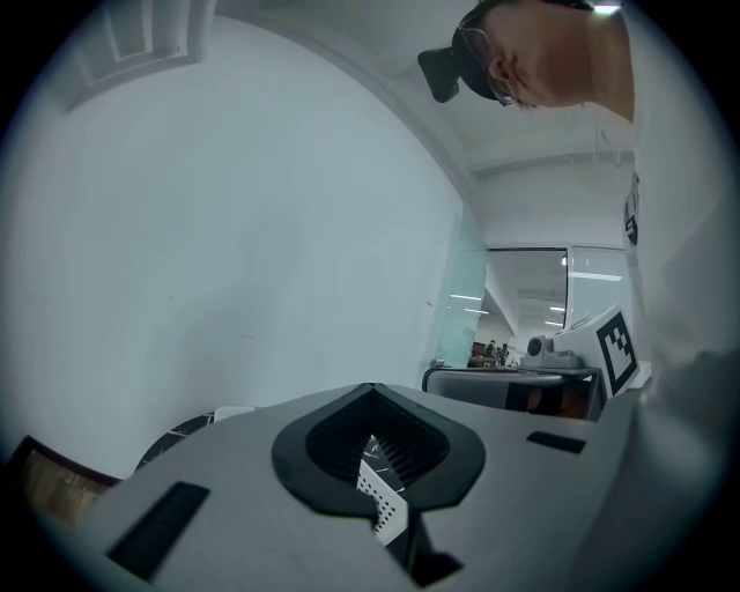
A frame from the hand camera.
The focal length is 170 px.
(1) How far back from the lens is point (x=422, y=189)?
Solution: 106.0 cm
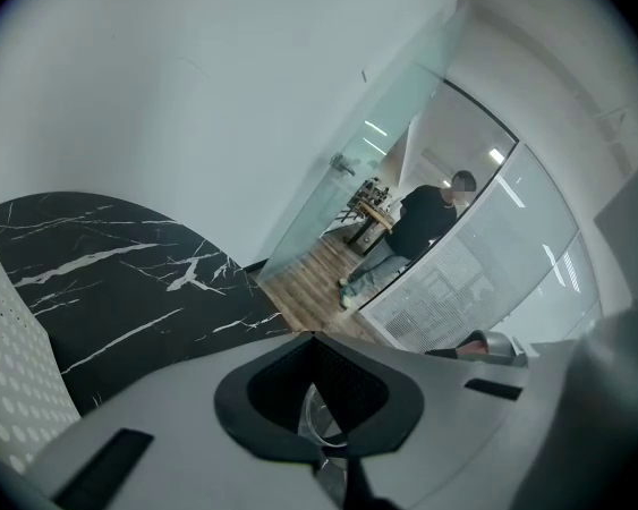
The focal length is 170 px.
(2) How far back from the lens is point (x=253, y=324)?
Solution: 26.6 cm
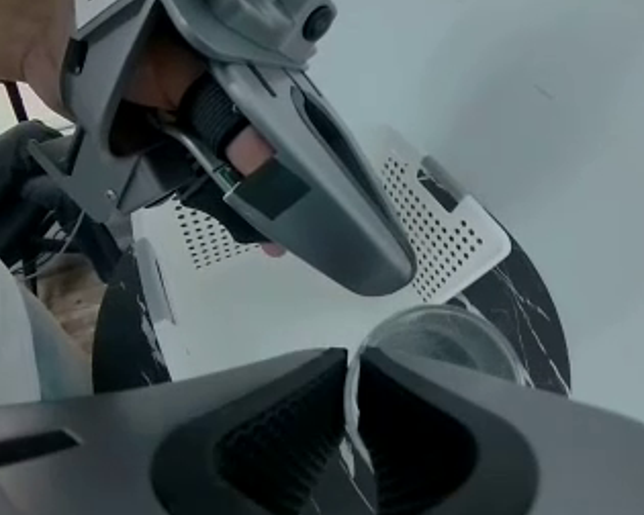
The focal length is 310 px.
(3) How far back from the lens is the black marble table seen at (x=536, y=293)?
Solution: 52.4 cm
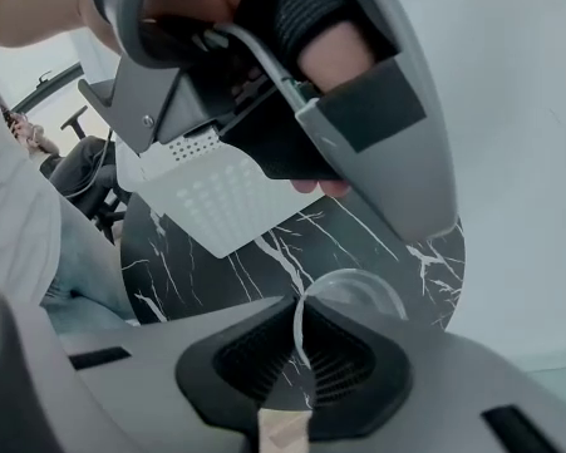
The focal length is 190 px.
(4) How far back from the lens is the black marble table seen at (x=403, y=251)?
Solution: 31.1 cm
